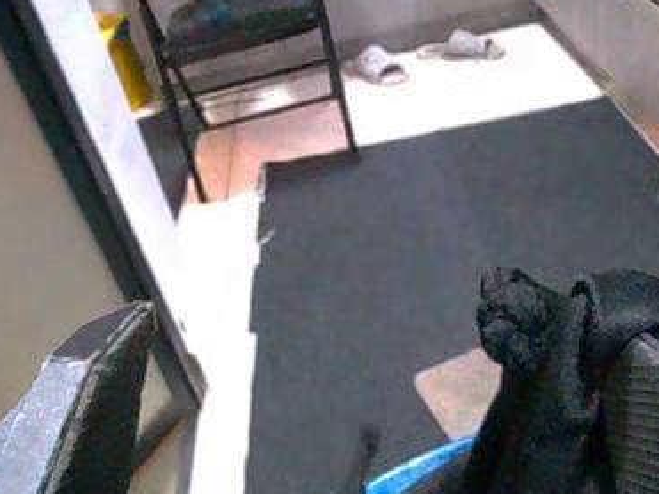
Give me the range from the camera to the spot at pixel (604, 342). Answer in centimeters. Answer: about 9.7 cm
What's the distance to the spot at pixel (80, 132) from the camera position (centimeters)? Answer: about 89.7 cm
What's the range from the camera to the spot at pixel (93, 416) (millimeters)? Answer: about 80 mm
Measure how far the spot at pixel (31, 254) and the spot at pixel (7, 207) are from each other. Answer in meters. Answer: about 0.067 m
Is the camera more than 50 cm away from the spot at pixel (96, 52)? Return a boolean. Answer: true
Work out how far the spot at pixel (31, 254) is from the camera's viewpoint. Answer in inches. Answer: about 33.7 in
